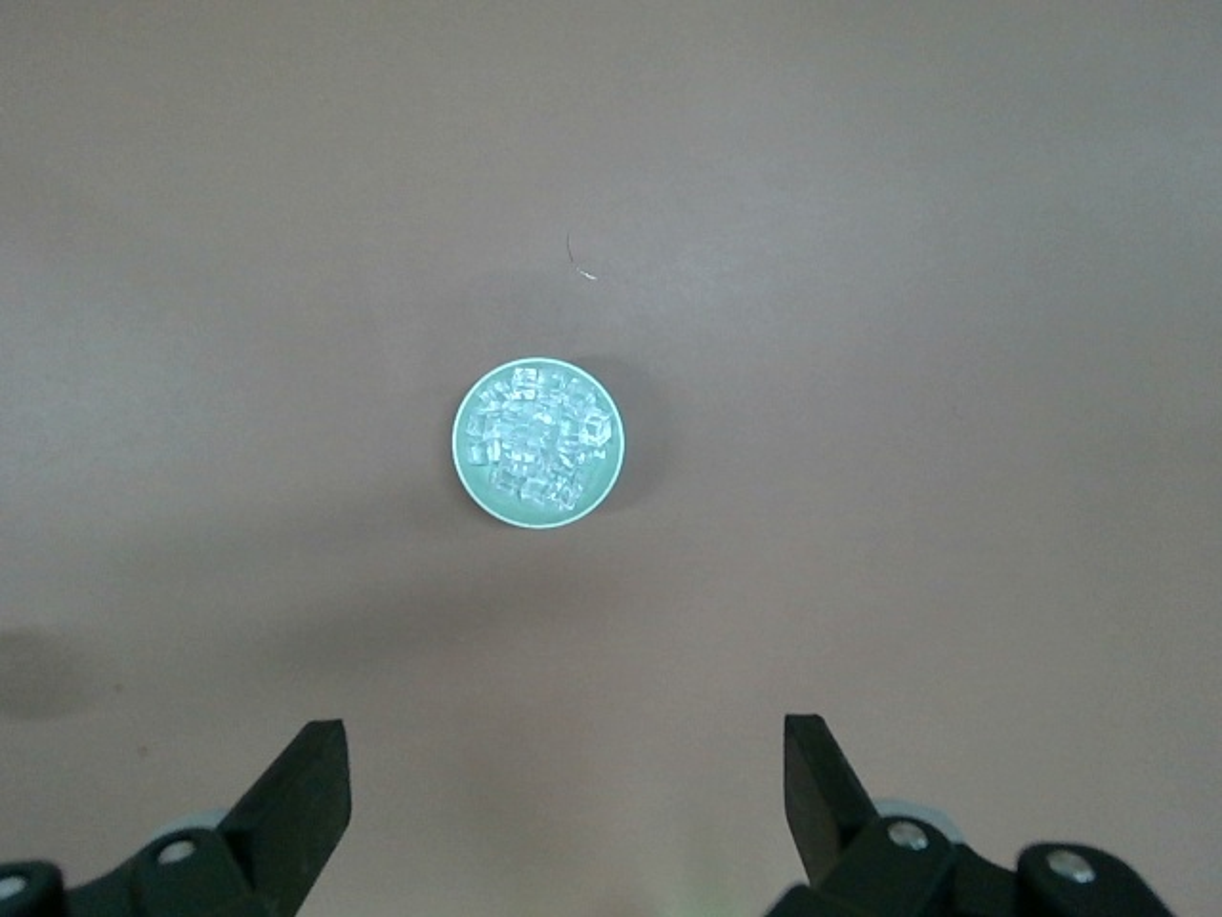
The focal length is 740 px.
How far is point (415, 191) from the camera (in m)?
0.59
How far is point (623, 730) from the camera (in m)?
0.67
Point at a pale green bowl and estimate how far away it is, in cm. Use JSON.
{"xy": [493, 501], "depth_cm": 58.7}
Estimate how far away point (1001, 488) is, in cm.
64.6
